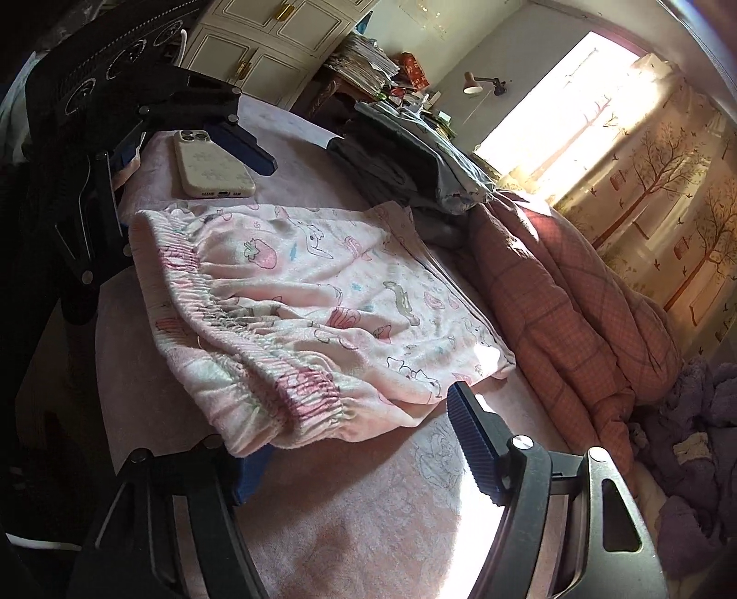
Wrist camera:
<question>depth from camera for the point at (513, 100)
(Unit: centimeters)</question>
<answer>123.1 centimeters</answer>
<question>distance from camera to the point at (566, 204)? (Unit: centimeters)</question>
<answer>107.3 centimeters</answer>
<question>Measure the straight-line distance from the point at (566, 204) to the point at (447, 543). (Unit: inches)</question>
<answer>58.8 inches</answer>
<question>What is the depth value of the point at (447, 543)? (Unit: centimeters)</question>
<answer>11.5 centimeters</answer>
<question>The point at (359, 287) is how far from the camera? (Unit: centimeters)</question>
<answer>22.3 centimeters</answer>
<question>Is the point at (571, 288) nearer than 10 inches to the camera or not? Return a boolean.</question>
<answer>false</answer>
